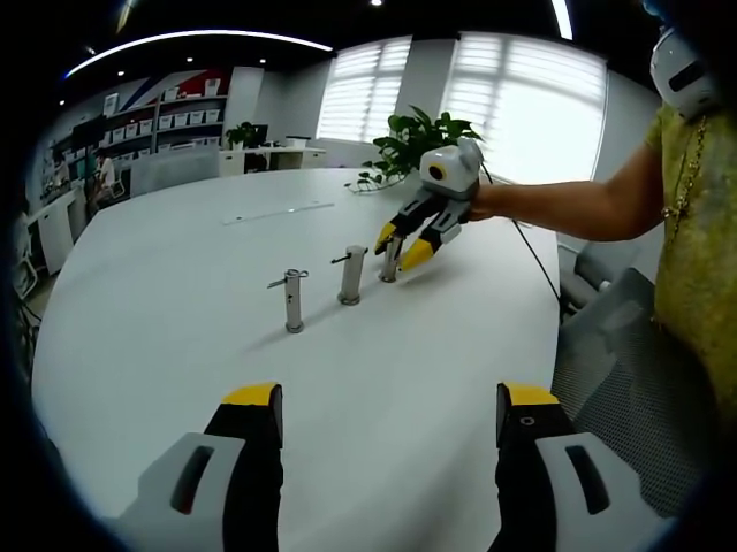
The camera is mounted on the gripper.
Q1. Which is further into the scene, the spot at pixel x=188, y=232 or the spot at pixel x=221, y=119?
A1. spot at pixel x=221, y=119

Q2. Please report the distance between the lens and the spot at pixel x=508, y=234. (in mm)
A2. 728

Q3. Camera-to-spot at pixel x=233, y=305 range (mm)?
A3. 226

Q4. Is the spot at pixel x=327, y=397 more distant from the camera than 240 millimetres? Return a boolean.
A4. false

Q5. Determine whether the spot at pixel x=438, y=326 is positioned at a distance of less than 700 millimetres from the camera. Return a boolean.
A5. true

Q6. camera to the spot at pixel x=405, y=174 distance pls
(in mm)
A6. 758

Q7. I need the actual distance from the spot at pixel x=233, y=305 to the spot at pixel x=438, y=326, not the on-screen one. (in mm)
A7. 230

